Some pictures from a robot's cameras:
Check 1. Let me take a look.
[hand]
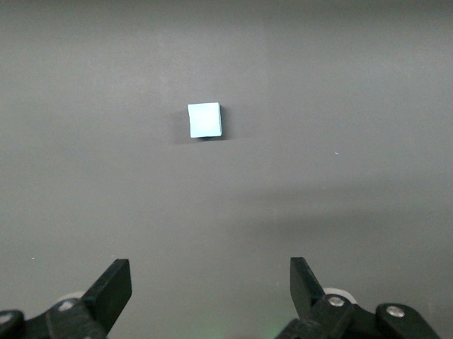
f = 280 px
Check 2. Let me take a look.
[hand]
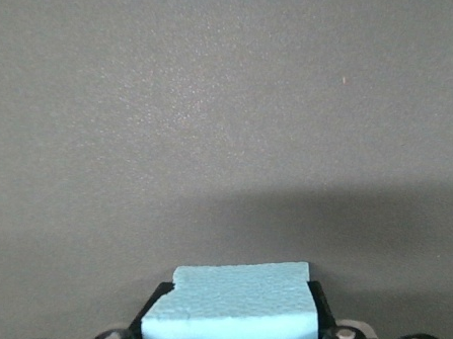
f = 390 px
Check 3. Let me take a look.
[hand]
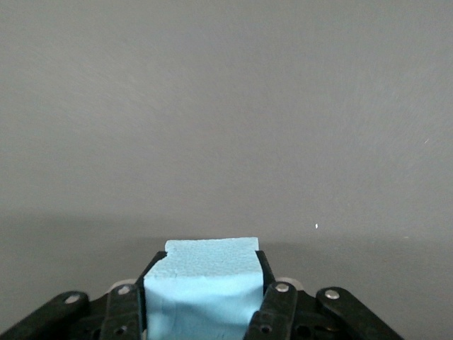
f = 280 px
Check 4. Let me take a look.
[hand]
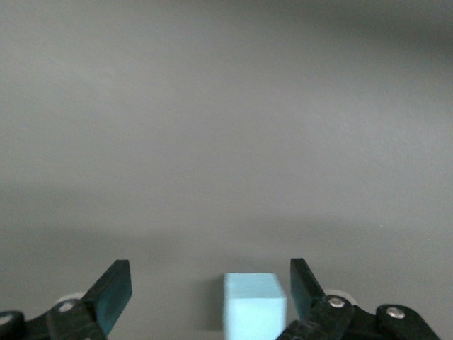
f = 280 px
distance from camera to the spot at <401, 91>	33.3 centimeters
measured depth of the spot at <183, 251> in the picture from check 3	15.1 centimeters
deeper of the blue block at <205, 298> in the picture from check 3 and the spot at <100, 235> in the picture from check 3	The spot at <100, 235> in the picture from check 3
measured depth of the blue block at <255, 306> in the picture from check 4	28.8 centimeters
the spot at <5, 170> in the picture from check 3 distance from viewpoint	23.9 centimeters
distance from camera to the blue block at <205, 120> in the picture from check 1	51.8 centimeters
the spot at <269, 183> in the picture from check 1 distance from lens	59.6 centimeters
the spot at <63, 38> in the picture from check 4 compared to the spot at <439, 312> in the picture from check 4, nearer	The spot at <63, 38> in the picture from check 4
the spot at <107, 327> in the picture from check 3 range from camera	8.6 centimeters
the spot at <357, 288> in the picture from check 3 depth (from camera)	22.5 centimeters
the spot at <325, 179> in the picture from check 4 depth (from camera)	33.8 centimeters
